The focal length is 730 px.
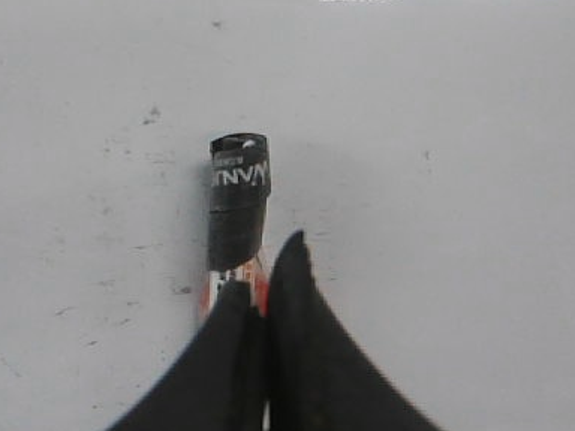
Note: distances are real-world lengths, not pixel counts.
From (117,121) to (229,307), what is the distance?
172 millimetres

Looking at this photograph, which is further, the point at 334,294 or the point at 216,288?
the point at 334,294

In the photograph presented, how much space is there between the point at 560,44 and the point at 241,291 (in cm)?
19.9

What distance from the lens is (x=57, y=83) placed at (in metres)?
0.264

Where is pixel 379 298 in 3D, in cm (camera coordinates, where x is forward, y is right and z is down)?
(29.0, 3.6, 3.2)

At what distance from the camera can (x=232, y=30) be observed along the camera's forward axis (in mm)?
260

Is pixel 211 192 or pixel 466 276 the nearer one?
pixel 211 192

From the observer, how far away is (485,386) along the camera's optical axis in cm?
30.1

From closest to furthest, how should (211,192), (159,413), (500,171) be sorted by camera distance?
(159,413)
(211,192)
(500,171)

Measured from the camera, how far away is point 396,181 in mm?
277

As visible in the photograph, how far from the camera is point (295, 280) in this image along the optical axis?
112 millimetres

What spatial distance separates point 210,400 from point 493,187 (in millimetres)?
215

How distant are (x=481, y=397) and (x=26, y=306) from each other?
0.600ft

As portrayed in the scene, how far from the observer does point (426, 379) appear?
299 mm

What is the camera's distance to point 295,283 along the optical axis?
111mm

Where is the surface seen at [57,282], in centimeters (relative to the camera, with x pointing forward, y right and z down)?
(28.4, -8.8, 2.5)

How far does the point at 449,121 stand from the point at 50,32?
14.9 cm

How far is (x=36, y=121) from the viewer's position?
0.876 ft

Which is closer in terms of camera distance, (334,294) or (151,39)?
(151,39)

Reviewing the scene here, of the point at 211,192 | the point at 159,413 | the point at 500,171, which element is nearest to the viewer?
the point at 159,413

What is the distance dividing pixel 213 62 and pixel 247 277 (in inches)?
3.09

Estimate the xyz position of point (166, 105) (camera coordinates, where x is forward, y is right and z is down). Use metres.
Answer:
(0.267, -0.044, -0.040)

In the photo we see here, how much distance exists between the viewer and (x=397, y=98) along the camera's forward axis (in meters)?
0.269
